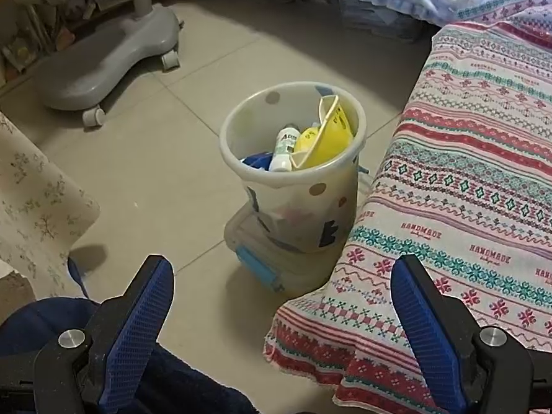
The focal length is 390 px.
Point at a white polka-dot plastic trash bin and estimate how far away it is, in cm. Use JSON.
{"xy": [304, 209], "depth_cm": 45.9}
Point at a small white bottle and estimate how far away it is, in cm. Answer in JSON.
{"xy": [287, 137], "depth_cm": 51.2}
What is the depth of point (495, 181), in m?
0.35
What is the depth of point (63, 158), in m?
0.89
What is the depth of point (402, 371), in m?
0.25
